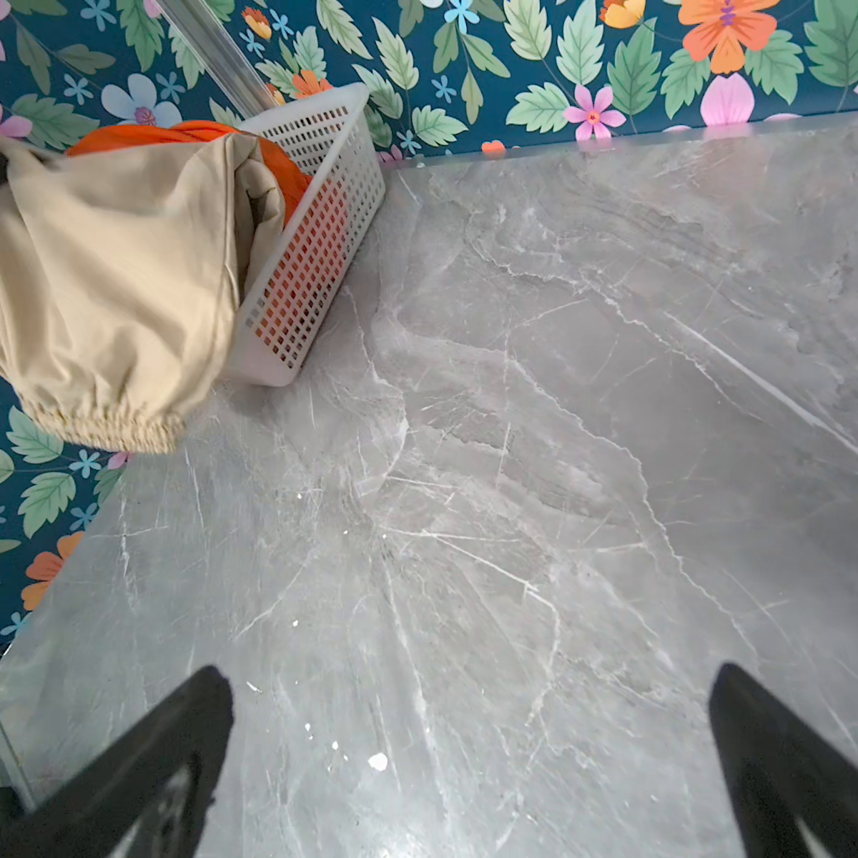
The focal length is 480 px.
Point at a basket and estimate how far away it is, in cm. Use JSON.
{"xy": [335, 206], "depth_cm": 51.1}
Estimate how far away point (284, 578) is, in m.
0.40
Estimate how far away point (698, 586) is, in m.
0.27
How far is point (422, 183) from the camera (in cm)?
58.5
